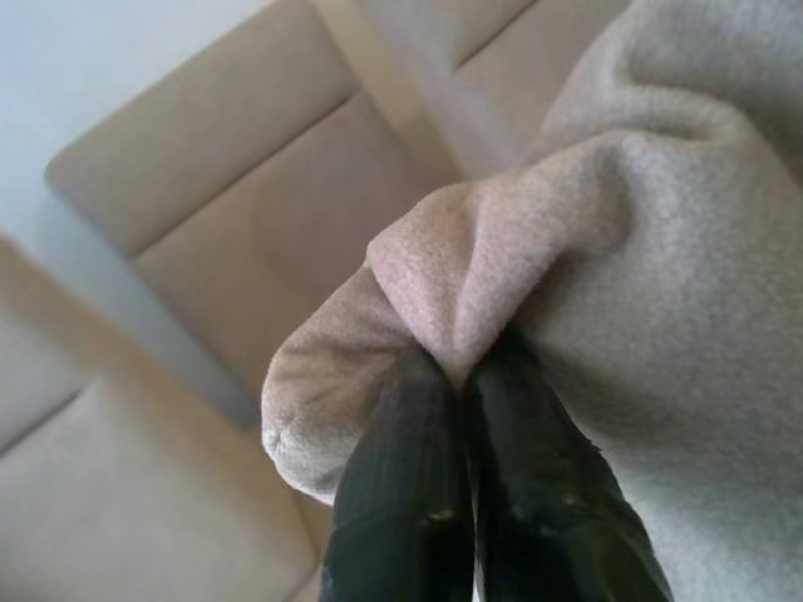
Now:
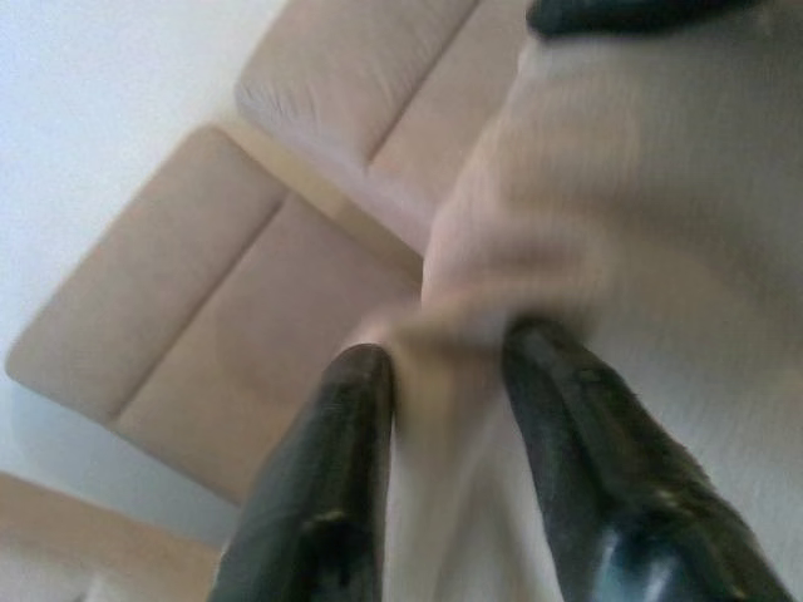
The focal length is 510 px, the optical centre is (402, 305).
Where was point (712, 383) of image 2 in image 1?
out of view
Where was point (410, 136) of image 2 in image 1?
[507, 53]
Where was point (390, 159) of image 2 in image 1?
[481, 70]
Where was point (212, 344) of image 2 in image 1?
[246, 213]
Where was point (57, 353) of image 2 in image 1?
[95, 176]
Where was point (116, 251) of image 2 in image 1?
[177, 93]
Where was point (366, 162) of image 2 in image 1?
[457, 66]
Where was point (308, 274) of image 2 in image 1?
[355, 173]
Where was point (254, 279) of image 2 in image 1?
[303, 162]
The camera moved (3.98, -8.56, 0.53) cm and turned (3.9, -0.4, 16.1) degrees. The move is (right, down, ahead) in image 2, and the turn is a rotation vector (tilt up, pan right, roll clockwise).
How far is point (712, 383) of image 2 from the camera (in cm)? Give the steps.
In image 1: out of view, so can't triangulate
Estimated depth ≈ 9.2 cm
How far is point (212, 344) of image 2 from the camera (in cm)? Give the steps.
In image 1: (246, 213)
Lens distortion: small
Corrected for the turn = (246, 213) rotated by (-3.9, 0.4, -16.1) degrees = (237, 294)
Shift in y = 294 - 344 = -50 px
Pixels from centre = 294 - 305 = -11 px
Depth = (focal length · move down - pixels from centre · move ahead) / shift = (510 · (-8.56) - (-11) · 0.53) / (-50) = (-4365.6 - (-5.83)) / (-50) = -4359.77 / (-50) = 87.2 cm
